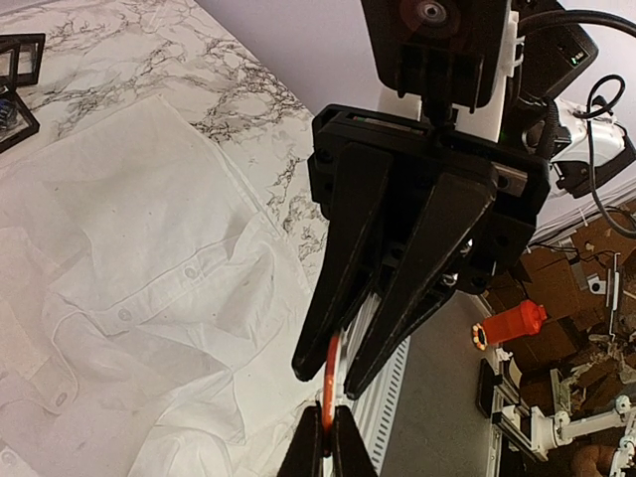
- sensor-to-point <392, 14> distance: 6.8 centimetres
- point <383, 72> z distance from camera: 8.8 centimetres
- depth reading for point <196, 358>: 29.5 centimetres
